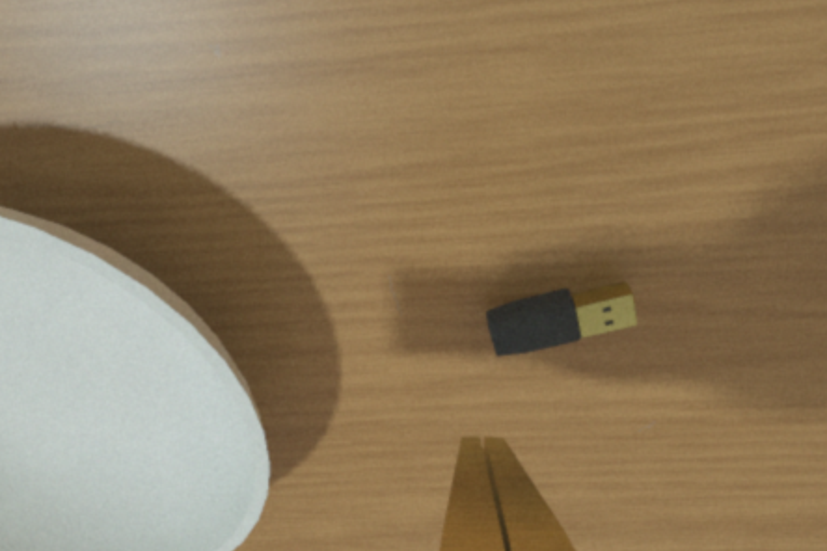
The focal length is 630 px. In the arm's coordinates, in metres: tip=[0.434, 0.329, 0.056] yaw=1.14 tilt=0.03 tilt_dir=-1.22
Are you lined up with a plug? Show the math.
Plug: pixel (559, 319)
Spot straight below the gripper: (473, 352)
Error right in the picture ~ 0.015 m
Error up in the picture ~ 0.017 m
Picture right, in the arm's axes = (cos(yaw), sin(yaw)) = (cos(1.14), sin(1.14)) = (0.418, 0.909)
Picture up, in the arm's axes = (-sin(yaw), cos(yaw)) = (-0.909, 0.418)
Move = error right * picture right + error up * picture up = 0.015 * (0.418, 0.909) + 0.017 * (-0.909, 0.418) = (-0.009, 0.021) m
Goal = tip + move = (0.434, 0.329) + (-0.009, 0.021) = (0.425, 0.350) m
Length of the move = sqrt((-0.009)**2 + 0.021**2) = 0.023 m
Lined up (within 0.02 m)? 0.023 >= 0.02, so no
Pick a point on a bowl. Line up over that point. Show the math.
Bowl: pixel (21, 397)
Spot straight below the gripper: (473, 352)
Error right in the picture ~ -0.114 m
Error up in the picture ~ -0.016 m
Picture right, in the arm's axes = (cos(yaw), sin(yaw)) = (cos(1.14), sin(1.14)) = (0.418, 0.909)
Picture up, in the arm's axes = (-sin(yaw), cos(yaw)) = (-0.909, 0.418)
Move = error right * picture right + error up * picture up = -0.114 * (0.418, 0.909) + (-0.016) * (-0.909, 0.418) = (-0.033, -0.110) m
Goal = tip + move = (0.434, 0.329) + (-0.033, -0.110) = (0.401, 0.219) m
Length of the move = sqrt((-0.033)**2 + (-0.110)**2) = 0.115 m
Lined up before the move (within 0.02 m)? 0.115 >= 0.02, so no
